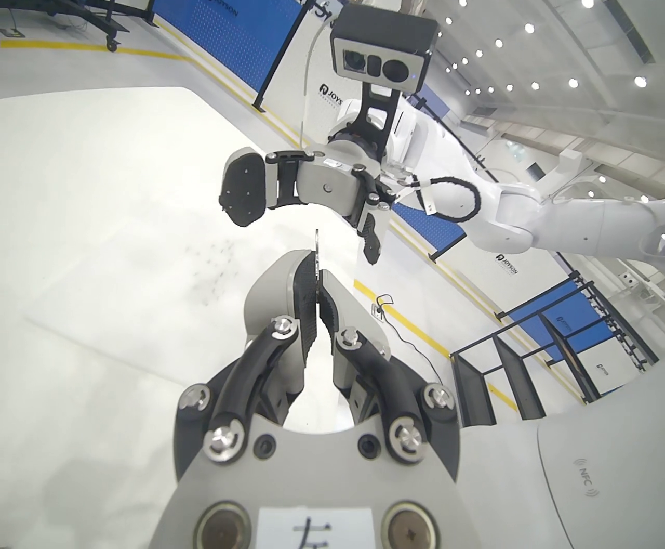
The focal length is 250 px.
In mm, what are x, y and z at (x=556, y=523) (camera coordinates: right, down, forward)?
(249, 266, 225)

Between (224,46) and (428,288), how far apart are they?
3.424 meters

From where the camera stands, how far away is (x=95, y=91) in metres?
0.378

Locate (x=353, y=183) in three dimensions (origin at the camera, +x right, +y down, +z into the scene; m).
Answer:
(0.024, -0.075, 0.203)

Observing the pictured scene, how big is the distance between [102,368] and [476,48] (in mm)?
7017

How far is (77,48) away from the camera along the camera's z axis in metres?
1.477

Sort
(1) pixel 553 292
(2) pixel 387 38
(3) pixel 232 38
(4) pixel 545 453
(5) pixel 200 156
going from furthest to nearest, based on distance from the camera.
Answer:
(1) pixel 553 292, (3) pixel 232 38, (5) pixel 200 156, (4) pixel 545 453, (2) pixel 387 38

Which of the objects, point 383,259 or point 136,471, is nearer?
point 136,471

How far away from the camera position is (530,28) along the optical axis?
3.334 meters

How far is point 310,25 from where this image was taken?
229.1cm

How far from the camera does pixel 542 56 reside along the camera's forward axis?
3.605 metres

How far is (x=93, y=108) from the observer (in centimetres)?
35.5

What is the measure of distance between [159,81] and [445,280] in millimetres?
3659

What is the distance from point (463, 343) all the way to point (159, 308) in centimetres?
277.4

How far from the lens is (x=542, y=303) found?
3432 millimetres

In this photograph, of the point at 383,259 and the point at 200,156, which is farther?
the point at 383,259

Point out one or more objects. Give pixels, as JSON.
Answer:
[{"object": "key", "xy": [317, 246]}]

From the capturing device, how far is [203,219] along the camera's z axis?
0.372 meters
